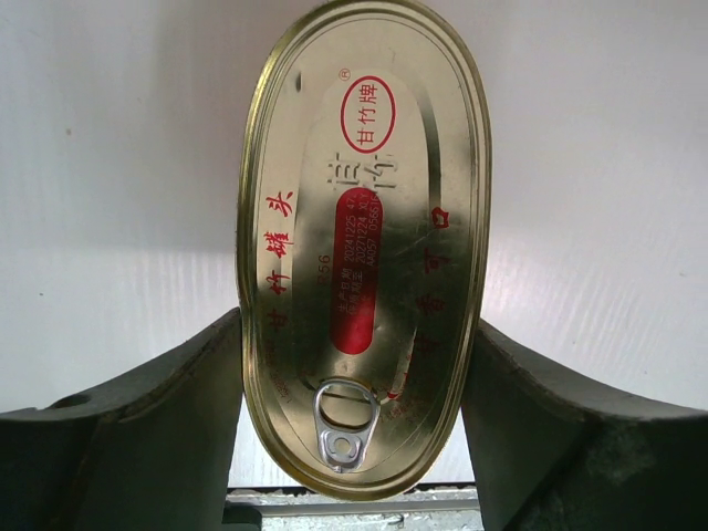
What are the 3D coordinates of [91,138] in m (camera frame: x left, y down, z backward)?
(0.095, -0.045, -0.152)

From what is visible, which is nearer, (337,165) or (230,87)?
(337,165)

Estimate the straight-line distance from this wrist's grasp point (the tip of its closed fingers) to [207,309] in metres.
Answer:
0.073

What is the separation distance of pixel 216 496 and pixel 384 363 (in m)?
0.056

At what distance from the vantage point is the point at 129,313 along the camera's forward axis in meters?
0.182

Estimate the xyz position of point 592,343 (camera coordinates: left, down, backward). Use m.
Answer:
(-0.122, 0.040, -0.222)

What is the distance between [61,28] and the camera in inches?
5.41

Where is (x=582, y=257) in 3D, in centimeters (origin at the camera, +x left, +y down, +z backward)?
(-10.5, -0.4, -19.9)

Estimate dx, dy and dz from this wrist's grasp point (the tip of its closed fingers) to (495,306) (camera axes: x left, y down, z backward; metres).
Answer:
(-0.068, 0.001, -0.056)

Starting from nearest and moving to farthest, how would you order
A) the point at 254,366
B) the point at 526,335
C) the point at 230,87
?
the point at 254,366 < the point at 230,87 < the point at 526,335

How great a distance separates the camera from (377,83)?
11.0 centimetres

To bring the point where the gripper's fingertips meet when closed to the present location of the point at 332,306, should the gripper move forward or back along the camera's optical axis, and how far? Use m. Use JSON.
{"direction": "back", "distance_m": 0.027}

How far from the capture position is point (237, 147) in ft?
0.524

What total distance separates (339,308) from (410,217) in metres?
0.032

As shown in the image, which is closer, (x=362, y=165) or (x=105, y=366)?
(x=362, y=165)

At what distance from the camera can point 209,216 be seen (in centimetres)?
16.9

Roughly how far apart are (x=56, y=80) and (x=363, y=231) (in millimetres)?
118

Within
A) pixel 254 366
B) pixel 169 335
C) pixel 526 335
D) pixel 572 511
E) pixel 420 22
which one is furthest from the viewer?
pixel 526 335

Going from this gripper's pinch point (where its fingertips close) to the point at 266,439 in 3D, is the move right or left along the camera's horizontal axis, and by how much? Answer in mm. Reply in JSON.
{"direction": "left", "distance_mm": 26}

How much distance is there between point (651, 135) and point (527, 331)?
10.2 cm

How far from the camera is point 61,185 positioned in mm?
157

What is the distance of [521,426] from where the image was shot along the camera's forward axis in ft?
0.284

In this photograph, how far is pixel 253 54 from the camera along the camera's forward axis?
0.148 metres

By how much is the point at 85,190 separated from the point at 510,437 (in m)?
0.163

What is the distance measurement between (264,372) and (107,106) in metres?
0.107

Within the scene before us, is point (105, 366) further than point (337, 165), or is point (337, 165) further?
point (105, 366)

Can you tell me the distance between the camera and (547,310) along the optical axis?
0.688 ft
